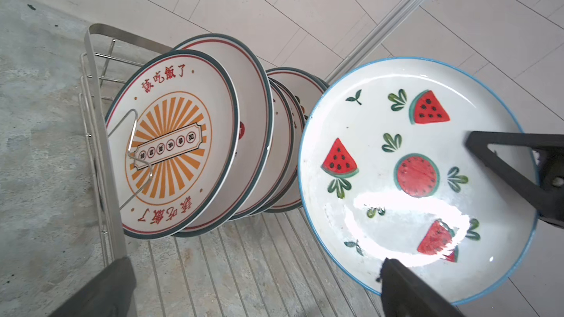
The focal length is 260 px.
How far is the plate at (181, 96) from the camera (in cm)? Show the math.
Actual span ≈ 17.5 cm
Opposite edges: (163, 55), (187, 224)
Apparent span = √((187 − 163)² + (224 − 55)²) = 171 px
Depth = focal length × actual span ÷ apparent span = 260 × 17.5 ÷ 171 = 26.6 cm
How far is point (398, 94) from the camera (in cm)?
25.9
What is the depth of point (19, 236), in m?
0.225
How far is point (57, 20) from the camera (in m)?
0.416
